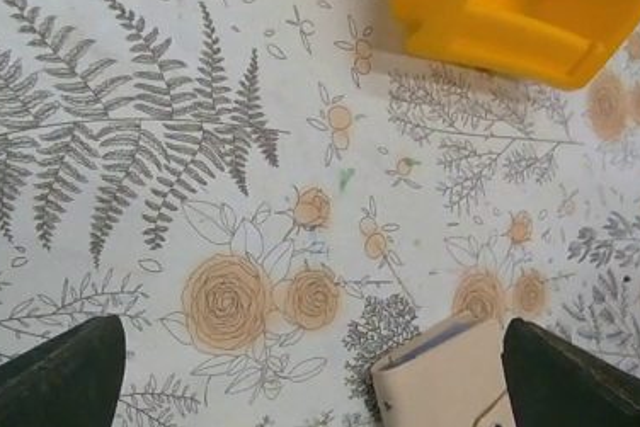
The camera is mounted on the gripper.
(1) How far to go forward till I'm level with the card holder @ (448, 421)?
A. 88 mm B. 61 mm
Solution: B.
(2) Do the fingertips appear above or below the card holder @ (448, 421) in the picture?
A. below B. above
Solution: B.
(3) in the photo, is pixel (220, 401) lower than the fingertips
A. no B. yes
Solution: B.
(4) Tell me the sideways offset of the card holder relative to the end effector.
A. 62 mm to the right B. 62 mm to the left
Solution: A.
